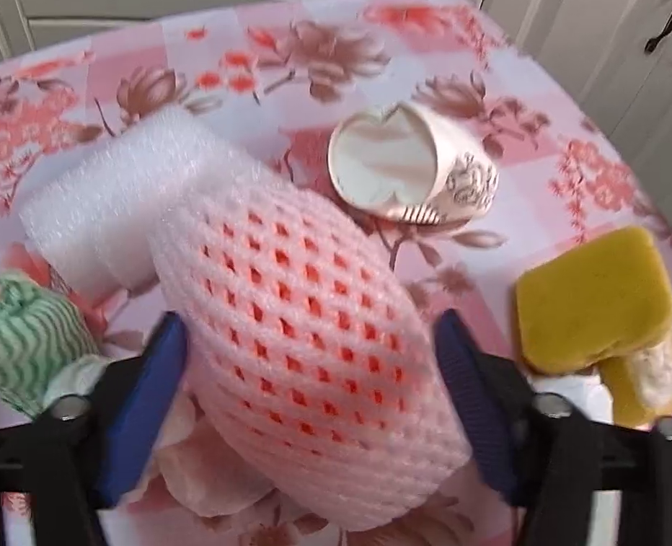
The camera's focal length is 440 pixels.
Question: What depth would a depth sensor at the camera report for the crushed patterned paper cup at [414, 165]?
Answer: approx. 17.3 centimeters

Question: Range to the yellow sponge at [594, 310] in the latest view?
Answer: approx. 15.8 centimeters

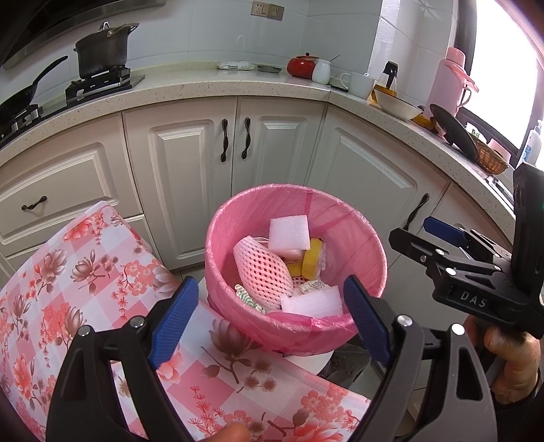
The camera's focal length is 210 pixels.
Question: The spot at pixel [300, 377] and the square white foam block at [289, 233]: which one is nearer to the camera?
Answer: the spot at pixel [300, 377]

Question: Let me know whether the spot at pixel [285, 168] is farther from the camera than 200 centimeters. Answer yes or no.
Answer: no

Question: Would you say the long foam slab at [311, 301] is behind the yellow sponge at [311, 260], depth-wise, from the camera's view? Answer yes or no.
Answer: no

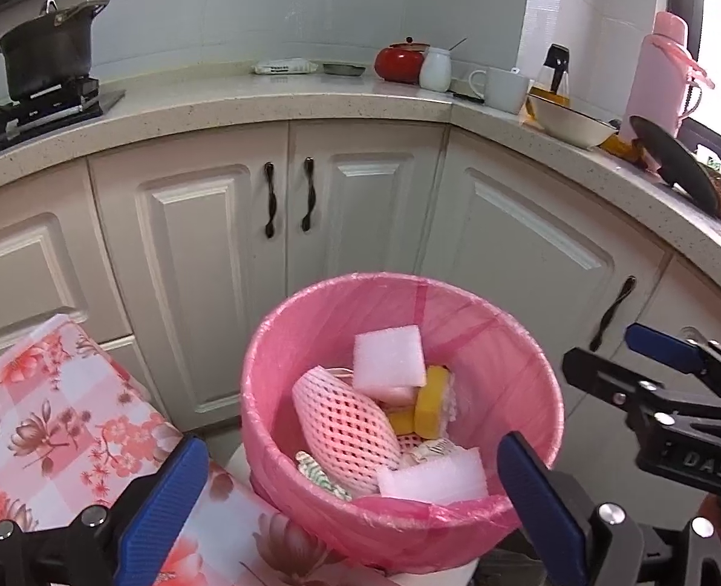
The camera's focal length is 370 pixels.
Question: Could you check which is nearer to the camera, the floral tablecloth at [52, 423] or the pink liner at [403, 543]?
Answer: the pink liner

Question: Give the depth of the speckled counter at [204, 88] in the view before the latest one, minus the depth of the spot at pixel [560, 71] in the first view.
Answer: -15.2 centimeters

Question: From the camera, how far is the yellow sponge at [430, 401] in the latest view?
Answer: approx. 33.2 centimeters

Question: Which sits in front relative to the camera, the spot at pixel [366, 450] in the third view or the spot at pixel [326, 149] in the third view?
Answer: the spot at pixel [366, 450] in the third view

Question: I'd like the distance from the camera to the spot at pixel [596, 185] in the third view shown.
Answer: approx. 38.9 centimeters

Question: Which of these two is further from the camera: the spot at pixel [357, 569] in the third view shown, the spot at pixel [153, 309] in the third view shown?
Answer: the spot at pixel [153, 309] in the third view shown

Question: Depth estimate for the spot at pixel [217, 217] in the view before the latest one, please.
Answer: approx. 25.9 centimeters

